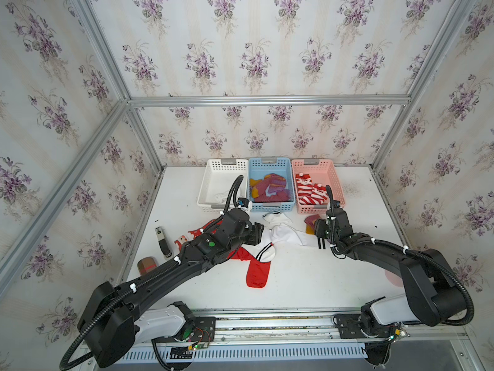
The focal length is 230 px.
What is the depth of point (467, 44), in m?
0.739
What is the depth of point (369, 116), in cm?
105.7
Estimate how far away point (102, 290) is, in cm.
41.2
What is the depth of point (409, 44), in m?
0.838
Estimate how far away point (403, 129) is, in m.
1.043
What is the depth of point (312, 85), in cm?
95.6
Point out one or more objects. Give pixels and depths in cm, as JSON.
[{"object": "red white striped santa sock", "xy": [304, 181], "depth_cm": 113.0}, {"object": "aluminium rail front", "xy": [236, 328], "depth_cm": 74.9}, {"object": "small black tool", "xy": [159, 233], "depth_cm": 92.2}]
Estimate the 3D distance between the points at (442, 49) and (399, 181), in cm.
53.8
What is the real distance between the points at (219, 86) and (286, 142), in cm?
42.1
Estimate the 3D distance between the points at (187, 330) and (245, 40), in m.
0.968
